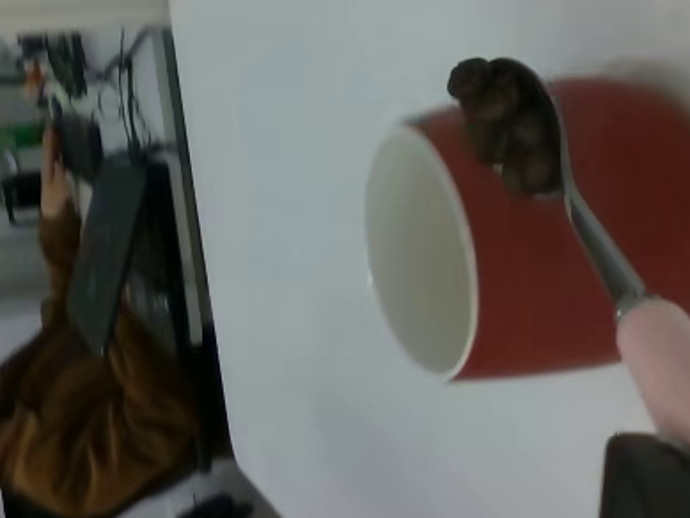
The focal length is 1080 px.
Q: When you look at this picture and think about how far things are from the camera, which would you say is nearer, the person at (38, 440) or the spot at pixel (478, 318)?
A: The spot at pixel (478, 318)
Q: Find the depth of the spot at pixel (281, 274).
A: 73.9 cm
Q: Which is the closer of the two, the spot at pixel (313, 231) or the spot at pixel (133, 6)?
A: The spot at pixel (313, 231)
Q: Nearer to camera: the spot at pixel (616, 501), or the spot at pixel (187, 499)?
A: The spot at pixel (616, 501)
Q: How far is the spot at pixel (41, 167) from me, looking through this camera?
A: 235.8 cm
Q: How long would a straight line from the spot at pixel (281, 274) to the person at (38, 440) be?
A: 130.2 cm
